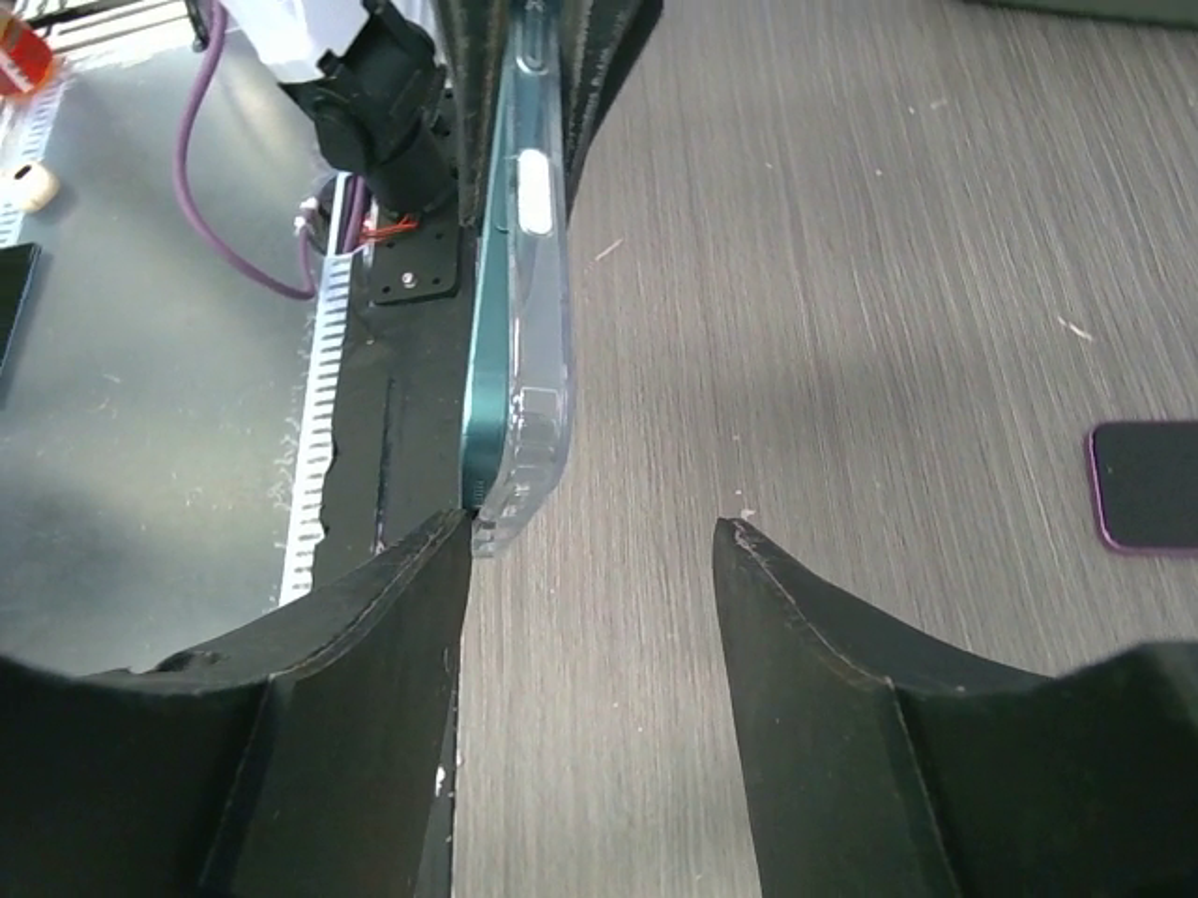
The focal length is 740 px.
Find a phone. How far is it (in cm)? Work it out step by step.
Location: (1142, 459)
Edge pixels: (1142, 421), (1142, 552)
Size in the image = 552 - 421 = 131 px
True size ≈ 7.0 cm
Depth = focal length · true size / size in the image = 740 · 7.0 / 131 = 39.5 cm
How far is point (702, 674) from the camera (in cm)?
39.9
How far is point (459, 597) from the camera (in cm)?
14.5
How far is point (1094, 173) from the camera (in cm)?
44.8
